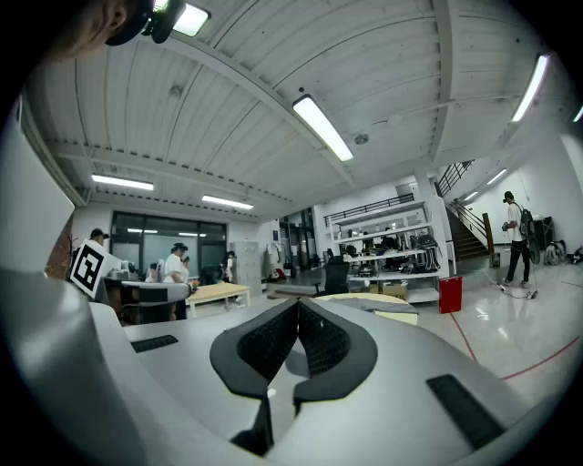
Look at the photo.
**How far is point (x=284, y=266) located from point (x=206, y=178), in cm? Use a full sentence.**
Measured in 3D, the distance from point (x=284, y=266) to point (x=206, y=178) is 456.0 cm.

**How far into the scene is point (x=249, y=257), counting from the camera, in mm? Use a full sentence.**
The estimated depth of point (x=249, y=257) from the camera is 4305 mm.

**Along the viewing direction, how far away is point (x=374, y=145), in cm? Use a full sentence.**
The estimated depth of point (x=374, y=145) from the camera is 198.5 cm.

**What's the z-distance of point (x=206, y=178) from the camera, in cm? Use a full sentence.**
The range from the camera to point (x=206, y=178) is 224.1 cm.

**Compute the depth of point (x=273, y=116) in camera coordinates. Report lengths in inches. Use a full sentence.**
The camera is separated from point (x=273, y=116) by 54.5 in.

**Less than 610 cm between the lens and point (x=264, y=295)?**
yes

